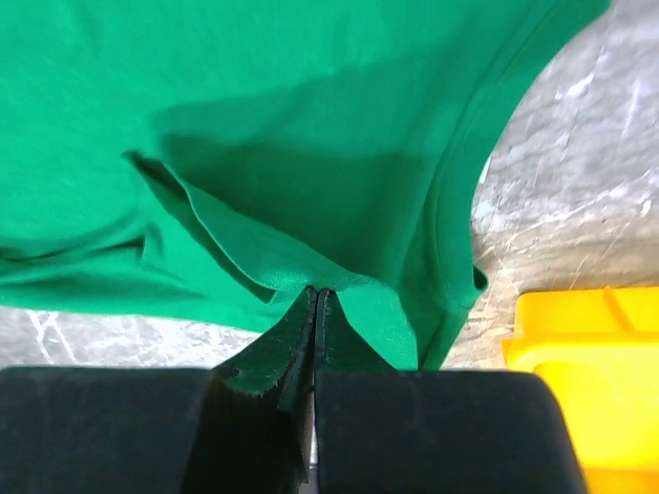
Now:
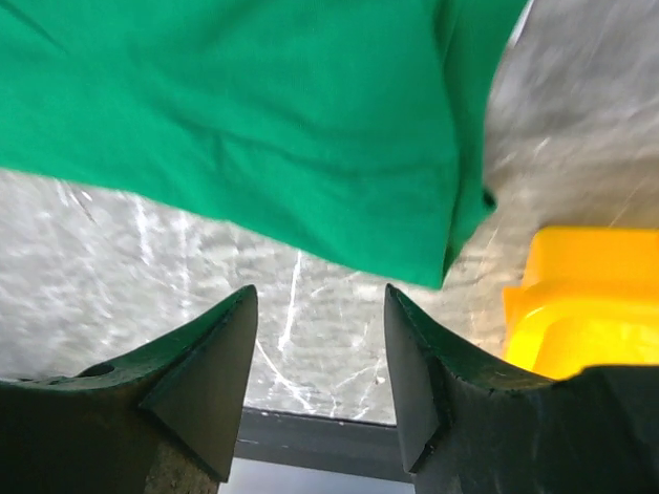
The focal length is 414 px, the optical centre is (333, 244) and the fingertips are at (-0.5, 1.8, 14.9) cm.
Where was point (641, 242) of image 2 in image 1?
[593, 298]
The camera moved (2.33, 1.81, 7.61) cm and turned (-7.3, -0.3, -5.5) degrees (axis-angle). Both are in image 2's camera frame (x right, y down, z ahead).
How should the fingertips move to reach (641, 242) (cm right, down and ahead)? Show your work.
Match in image 1: (593, 298)
Lens distortion: small
Corrected for the turn = (593, 298) rotated by (7.3, 0.3, 5.5) degrees = (589, 270)
Disparity in x = 589 - 641 = -52 px
Pixels from centre = 589 - 333 = 256 px
Depth = (focal length * move right - pixels from centre * move ahead) / disparity = (414 * 2.33 - 256 * 7.61) / (-52) = (964.62 - 1948.16) / (-52) = -983.54 / (-52) = 18.9 cm
Right of the camera ~ 14.3 cm
Down from the camera ~ -0.1 cm
Offset = (right, down, depth) - fingertips = (14.3, -0.1, 18.9) - (-0.5, 1.8, 14.9) = (14.8, -1.9, 4.0) cm
Is that point where the fingertips would close? no
